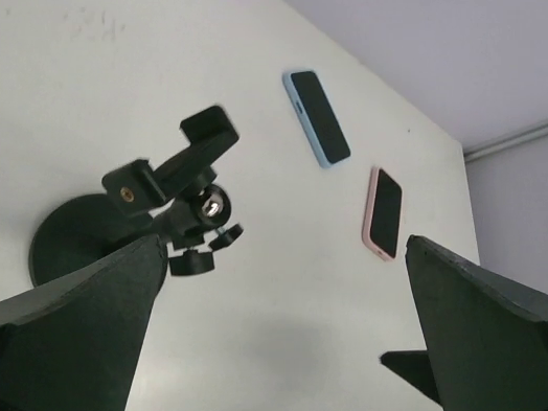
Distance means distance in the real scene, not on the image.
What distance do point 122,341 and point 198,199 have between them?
0.372 ft

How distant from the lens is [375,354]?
561 mm

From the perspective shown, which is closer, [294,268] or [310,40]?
[294,268]

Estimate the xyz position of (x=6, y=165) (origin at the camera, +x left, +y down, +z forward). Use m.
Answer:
(0.212, -0.032, 0.329)

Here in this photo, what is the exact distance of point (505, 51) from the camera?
71.2 cm

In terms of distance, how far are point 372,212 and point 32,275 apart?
1.524 ft

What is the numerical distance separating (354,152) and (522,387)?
0.60 meters

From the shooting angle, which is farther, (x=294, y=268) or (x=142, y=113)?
(x=294, y=268)

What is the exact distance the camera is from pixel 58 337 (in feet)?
0.28

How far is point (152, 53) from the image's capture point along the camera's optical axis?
44.9 cm

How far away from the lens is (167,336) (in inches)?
14.89

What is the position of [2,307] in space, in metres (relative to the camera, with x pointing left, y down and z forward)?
(0.055, 0.021, 0.085)

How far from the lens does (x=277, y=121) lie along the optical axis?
55.5 cm

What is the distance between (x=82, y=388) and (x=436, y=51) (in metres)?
0.79

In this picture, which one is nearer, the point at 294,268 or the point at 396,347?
the point at 294,268

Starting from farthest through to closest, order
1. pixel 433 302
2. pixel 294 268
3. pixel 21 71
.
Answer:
pixel 294 268 → pixel 21 71 → pixel 433 302

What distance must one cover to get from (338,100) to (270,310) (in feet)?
1.22

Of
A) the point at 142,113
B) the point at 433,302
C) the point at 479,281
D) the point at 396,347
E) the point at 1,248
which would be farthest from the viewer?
the point at 396,347

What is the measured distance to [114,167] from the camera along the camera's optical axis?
0.39m

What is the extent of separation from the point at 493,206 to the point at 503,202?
2.5 cm

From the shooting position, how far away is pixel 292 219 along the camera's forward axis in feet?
1.72

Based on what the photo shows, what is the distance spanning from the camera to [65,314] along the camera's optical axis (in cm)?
8.7

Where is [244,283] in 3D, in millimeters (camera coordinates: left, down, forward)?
(32, 85, 449)
